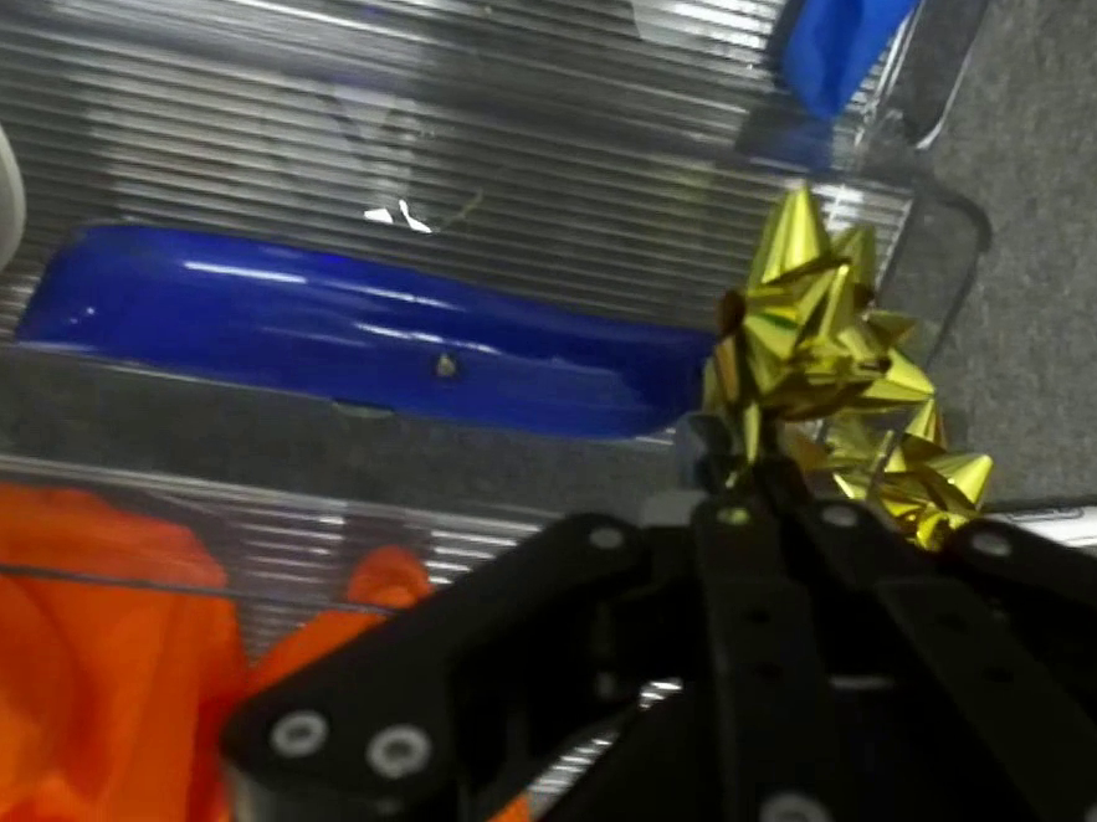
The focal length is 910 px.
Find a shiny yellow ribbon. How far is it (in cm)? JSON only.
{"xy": [810, 364], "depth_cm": 14.5}
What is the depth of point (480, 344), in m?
0.178
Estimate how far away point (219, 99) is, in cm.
19.9
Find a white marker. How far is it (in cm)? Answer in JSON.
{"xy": [1087, 525], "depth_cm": 27.4}
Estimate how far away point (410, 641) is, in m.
0.099
